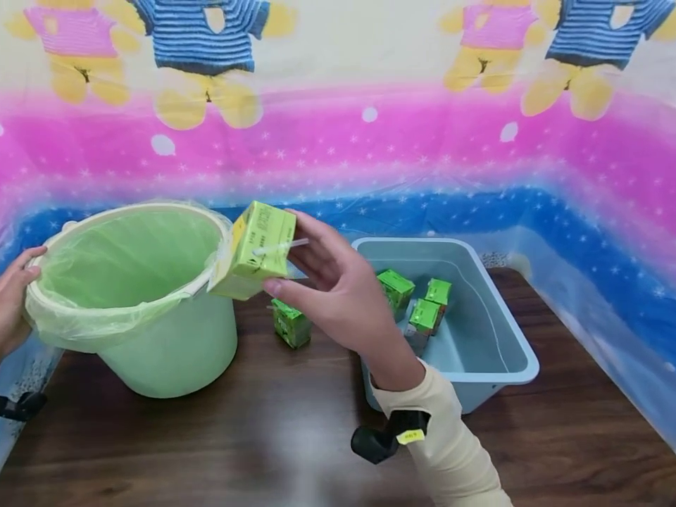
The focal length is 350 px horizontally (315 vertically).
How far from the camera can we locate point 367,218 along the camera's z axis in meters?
0.77

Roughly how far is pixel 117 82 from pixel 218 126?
0.16 meters

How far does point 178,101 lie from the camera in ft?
1.75

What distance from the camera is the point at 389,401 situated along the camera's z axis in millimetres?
324

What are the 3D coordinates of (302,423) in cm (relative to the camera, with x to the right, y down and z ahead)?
(-5.8, 29.9, 55.4)

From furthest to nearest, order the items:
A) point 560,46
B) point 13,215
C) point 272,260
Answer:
point 560,46, point 13,215, point 272,260

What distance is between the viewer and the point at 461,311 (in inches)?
28.43

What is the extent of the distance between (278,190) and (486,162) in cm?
41.4

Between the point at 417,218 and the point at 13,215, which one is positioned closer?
the point at 13,215

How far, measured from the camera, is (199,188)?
0.63 meters

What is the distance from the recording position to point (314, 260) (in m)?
0.32

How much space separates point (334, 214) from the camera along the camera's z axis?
74.6cm

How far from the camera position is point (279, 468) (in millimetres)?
491

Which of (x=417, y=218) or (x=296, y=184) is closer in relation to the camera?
(x=296, y=184)

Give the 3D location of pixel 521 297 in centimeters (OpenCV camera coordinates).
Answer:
(41.8, 11.2, 86.0)

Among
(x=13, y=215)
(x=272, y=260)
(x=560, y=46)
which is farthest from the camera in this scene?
(x=560, y=46)

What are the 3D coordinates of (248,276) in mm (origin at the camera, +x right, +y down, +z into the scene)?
(-70, 20, 269)

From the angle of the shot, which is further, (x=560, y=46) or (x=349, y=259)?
(x=560, y=46)

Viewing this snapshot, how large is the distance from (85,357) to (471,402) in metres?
0.68

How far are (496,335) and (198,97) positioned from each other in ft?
2.04

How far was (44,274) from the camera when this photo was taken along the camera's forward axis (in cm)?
41.9

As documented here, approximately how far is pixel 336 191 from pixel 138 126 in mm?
372

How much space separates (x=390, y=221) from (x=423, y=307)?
242 mm
